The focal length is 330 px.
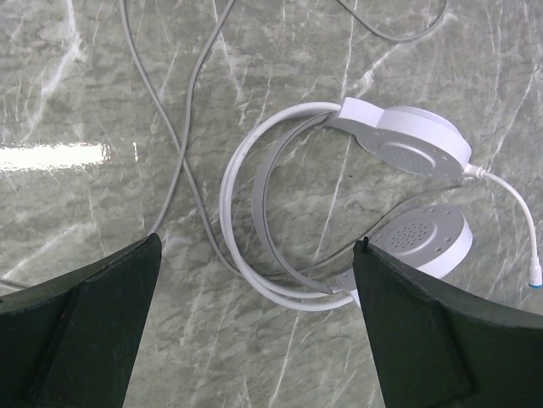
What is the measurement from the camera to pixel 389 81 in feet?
1.162

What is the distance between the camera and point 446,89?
0.386 metres

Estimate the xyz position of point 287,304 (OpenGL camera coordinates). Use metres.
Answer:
(0.014, -0.082, -0.277)

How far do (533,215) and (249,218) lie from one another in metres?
0.428

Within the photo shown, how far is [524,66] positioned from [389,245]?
33.4 centimetres

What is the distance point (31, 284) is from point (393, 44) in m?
0.400

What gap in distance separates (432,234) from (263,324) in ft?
0.580

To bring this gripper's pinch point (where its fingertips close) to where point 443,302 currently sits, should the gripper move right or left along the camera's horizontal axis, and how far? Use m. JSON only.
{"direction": "right", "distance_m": 0.049}

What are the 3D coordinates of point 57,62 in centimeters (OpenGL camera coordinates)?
(-15.6, 10.5, -24.0)

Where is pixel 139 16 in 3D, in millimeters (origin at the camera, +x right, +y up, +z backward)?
(-103, 148, -258)

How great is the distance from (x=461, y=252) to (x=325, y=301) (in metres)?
0.138

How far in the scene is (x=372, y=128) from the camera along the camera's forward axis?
0.283 m

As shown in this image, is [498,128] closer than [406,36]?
No

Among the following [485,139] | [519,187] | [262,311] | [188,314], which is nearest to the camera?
[188,314]

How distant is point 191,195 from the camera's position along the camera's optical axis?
0.284 meters

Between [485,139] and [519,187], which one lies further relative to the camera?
[519,187]

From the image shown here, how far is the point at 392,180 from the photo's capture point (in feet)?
1.201

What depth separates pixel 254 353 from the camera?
31.9 centimetres

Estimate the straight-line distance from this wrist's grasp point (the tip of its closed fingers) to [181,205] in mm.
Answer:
151

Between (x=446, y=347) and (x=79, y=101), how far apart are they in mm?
275

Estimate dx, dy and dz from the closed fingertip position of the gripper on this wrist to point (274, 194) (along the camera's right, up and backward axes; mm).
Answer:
(10, 29, -164)

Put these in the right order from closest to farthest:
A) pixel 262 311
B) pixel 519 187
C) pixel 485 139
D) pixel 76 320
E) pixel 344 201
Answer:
pixel 76 320
pixel 262 311
pixel 344 201
pixel 485 139
pixel 519 187

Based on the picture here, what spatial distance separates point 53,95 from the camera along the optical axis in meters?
0.240

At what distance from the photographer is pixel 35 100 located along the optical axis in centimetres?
23.7

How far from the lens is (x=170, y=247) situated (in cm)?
28.1

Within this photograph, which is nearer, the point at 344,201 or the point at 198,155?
the point at 198,155

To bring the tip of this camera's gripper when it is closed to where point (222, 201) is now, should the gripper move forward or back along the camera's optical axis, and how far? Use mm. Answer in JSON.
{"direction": "forward", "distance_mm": 120}
